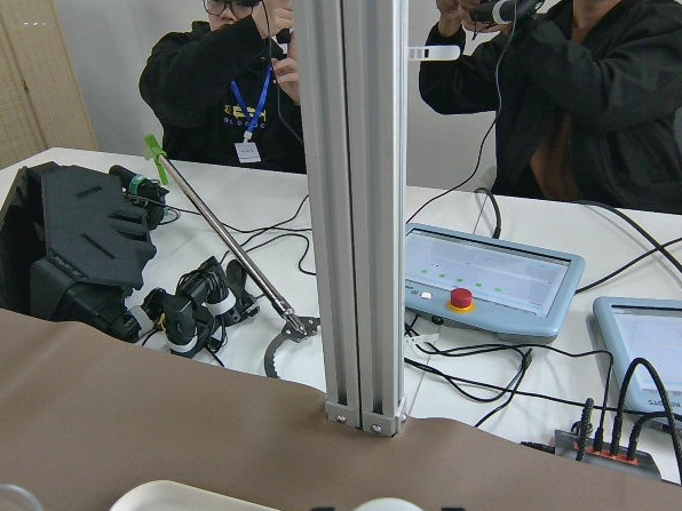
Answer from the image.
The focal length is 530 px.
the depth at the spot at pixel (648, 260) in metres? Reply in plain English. 0.849m from the camera.
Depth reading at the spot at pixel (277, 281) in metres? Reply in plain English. Around 0.864m.
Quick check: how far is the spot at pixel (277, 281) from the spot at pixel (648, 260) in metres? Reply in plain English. approx 0.599m
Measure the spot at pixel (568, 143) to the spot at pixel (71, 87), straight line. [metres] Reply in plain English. Close to 2.078m.
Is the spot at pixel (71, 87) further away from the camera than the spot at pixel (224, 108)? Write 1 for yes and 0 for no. 1
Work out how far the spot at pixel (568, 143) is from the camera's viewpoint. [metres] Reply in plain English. The camera is 1.233m from the spot at pixel (568, 143).
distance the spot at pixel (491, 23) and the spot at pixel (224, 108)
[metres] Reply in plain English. About 0.661m.
